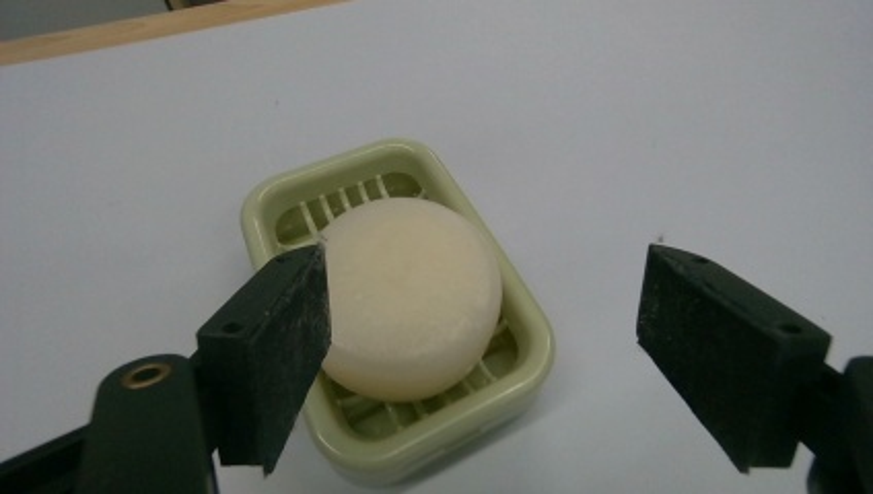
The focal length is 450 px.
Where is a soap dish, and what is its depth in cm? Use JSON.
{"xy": [398, 439], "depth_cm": 13.0}
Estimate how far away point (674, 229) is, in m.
0.213
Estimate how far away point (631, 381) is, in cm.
17.2
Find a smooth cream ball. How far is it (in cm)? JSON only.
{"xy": [392, 350], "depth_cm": 14.4}
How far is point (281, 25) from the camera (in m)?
0.294
